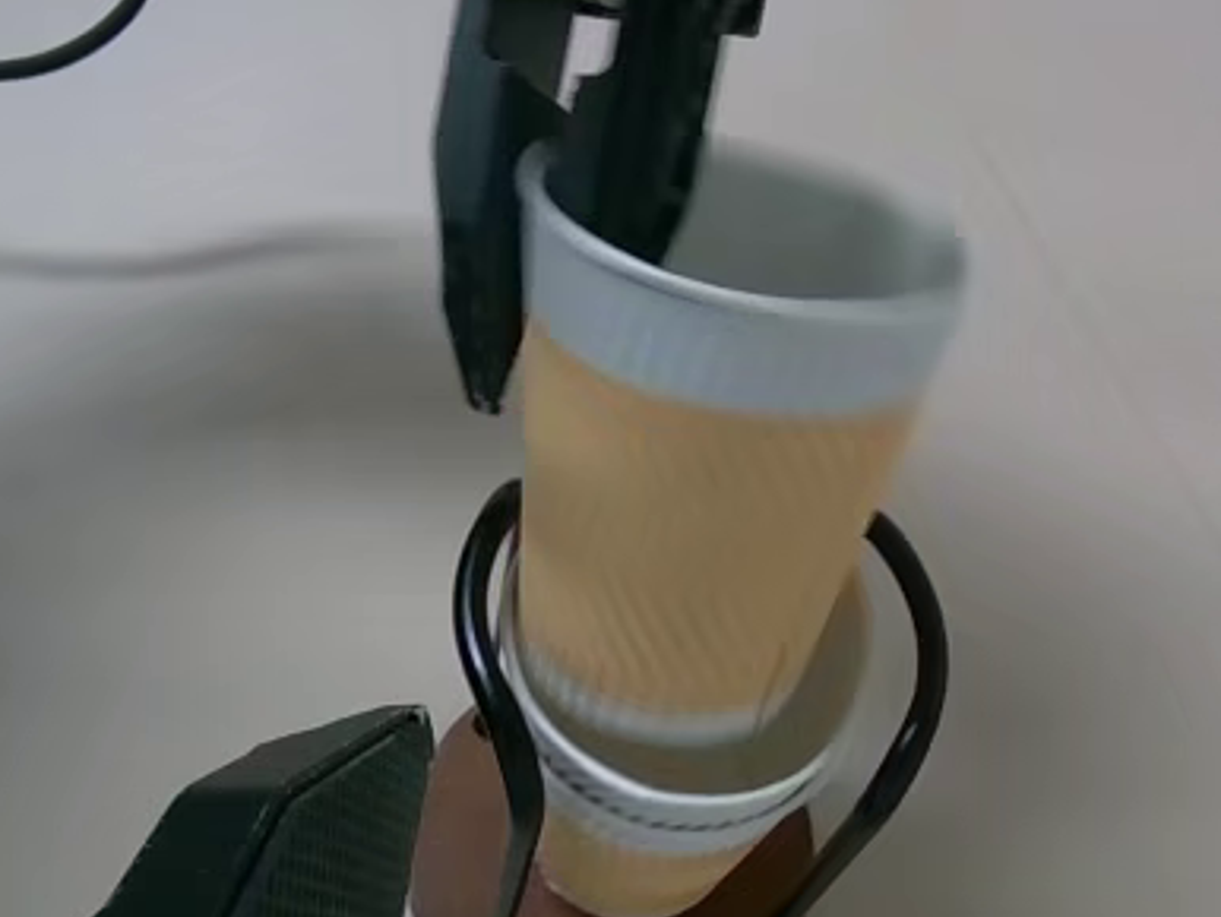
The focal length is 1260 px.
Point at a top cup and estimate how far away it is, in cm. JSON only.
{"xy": [722, 400], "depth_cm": 17.1}
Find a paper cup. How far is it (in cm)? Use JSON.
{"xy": [650, 826], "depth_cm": 23.1}
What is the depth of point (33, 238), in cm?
39.2
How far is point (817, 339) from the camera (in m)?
0.166
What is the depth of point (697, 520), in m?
0.187
